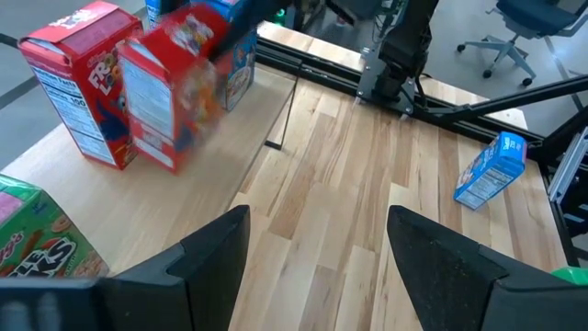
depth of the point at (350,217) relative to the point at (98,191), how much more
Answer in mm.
208
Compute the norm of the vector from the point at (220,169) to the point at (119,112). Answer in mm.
103
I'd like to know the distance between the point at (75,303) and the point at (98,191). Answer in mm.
276
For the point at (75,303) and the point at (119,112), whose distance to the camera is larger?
point at (119,112)
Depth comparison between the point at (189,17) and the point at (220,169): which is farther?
point at (220,169)
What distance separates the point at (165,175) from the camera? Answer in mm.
290
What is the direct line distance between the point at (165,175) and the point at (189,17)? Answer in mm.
154
